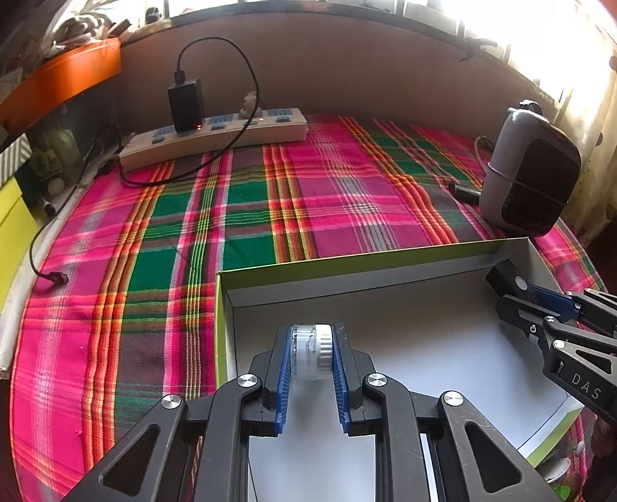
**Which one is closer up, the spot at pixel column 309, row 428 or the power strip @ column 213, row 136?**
spot at pixel column 309, row 428

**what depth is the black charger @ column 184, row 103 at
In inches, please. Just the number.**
9.6

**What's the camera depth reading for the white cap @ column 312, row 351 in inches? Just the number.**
3.8

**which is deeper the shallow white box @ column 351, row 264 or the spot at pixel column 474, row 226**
spot at pixel column 474, row 226

